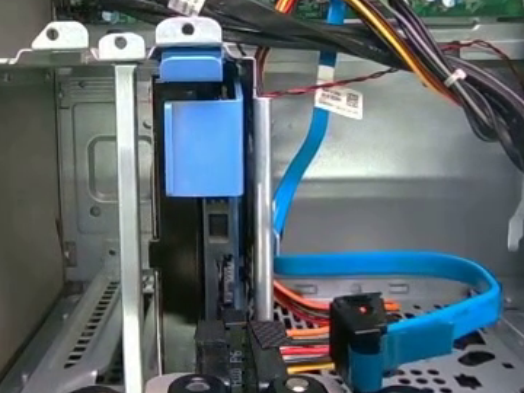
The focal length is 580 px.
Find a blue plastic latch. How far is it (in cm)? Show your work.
Location: (201, 128)
Opposite edges: (202, 101), (204, 197)
Size in the image = sqrt((204 - 202)^2 + (197 - 101)^2) = 96 px
Real size: about 2.6 cm
Distance from the camera = focal length * real size / size in the image = 580 * 2.6 / 96 = 15.7 cm
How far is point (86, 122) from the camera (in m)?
0.313
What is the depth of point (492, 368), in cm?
24.0
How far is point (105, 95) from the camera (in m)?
0.311
